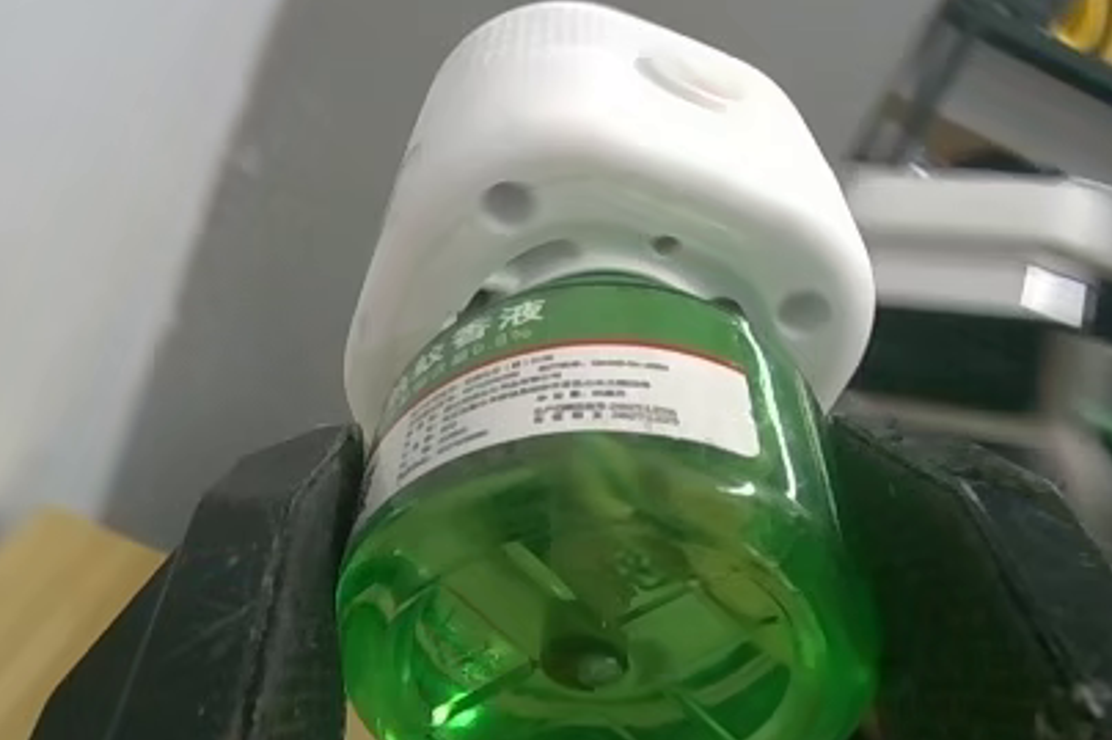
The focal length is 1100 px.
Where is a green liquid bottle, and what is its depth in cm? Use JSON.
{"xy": [606, 614], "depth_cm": 8.3}
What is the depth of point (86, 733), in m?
0.061
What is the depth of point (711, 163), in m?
0.100
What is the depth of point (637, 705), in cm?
8.7
